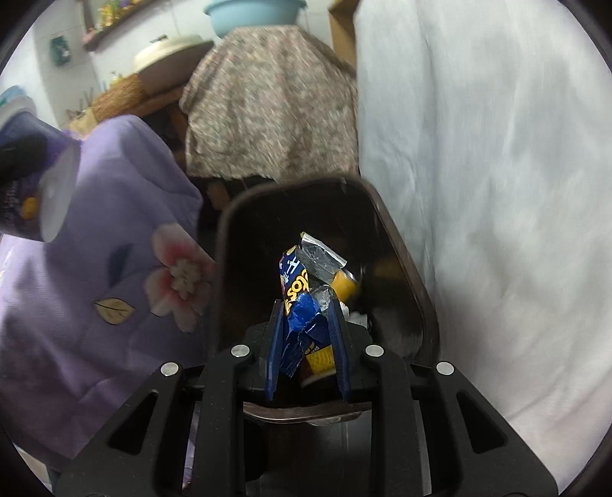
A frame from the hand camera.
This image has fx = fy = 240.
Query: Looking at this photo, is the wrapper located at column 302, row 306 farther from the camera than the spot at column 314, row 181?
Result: Nope
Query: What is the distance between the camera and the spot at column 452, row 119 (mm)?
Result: 130mm
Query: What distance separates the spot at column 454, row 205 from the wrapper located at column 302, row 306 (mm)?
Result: 129mm
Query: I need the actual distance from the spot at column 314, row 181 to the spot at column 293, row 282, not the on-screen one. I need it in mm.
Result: 236mm
